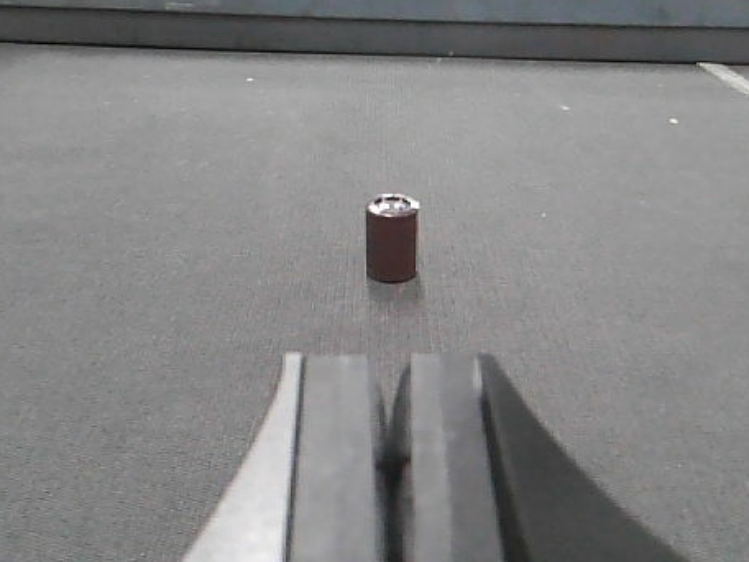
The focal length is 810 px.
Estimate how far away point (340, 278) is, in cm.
45.4
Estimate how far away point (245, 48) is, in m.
0.885
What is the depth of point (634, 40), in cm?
88.9
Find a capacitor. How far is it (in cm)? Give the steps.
Position in the image: (393, 237)
Endpoints: (389, 283), (393, 195)
Span in pixels = sqrt((393 - 389)**2 + (283 - 195)**2) = 88 px
Actual span ~ 4.9 cm
Distance from the camera = focal length * actual span / span in pixels = 810 * 4.9 / 88 = 45.1 cm
